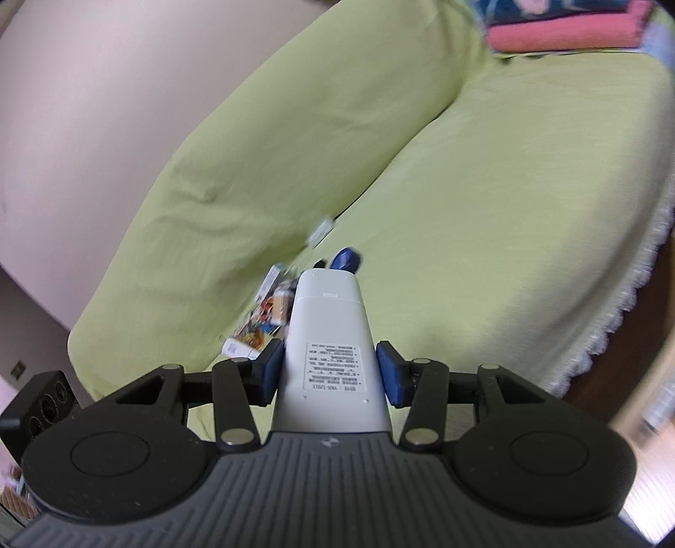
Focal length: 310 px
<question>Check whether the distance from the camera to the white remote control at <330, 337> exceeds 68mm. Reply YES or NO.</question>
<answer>YES</answer>
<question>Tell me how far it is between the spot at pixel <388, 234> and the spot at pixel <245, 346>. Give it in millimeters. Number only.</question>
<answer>402</answer>
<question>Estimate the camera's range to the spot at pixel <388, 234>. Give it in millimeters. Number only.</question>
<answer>599</answer>
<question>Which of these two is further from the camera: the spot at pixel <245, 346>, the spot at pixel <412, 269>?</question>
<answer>spot at pixel <245, 346></answer>
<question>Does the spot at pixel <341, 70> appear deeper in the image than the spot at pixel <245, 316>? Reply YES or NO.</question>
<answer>NO</answer>
